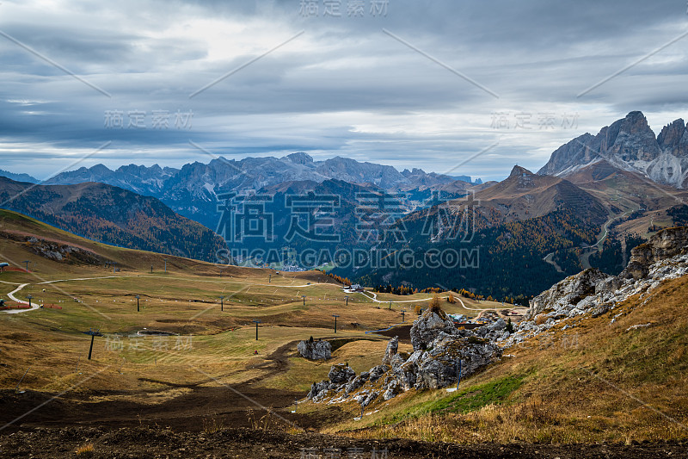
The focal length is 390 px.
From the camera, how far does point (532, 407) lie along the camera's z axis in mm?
23453

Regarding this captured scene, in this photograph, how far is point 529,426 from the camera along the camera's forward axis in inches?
818

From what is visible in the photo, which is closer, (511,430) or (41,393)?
(511,430)

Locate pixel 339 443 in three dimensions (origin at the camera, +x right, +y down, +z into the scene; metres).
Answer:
(-0.24, 10.78, 19.78)

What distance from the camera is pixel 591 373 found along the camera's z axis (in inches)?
1035

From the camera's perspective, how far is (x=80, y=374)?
51.7 metres

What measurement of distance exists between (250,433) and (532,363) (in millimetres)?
22772

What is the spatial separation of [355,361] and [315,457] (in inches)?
2265

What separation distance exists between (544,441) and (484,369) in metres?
17.8

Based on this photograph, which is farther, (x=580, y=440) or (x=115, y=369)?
(x=115, y=369)

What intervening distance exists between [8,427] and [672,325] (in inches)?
2000

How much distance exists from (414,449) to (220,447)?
9.30 meters

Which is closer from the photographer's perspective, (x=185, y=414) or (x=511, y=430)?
(x=511, y=430)

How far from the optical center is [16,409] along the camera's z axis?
36.5 metres

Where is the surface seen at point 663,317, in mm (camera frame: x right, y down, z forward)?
(23589, 6477, 28891)

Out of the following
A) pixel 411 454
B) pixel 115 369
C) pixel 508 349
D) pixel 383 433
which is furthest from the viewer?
pixel 115 369

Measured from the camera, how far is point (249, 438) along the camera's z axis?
20.0 m

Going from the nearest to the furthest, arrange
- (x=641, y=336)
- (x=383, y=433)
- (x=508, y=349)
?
(x=383, y=433)
(x=641, y=336)
(x=508, y=349)

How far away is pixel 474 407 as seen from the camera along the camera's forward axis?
2775 cm

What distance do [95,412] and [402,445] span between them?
39558mm

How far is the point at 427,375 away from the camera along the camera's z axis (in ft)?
121

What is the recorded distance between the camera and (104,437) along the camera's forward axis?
66.7 feet

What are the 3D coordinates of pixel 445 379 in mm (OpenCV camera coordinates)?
(9273, 13731, 35906)
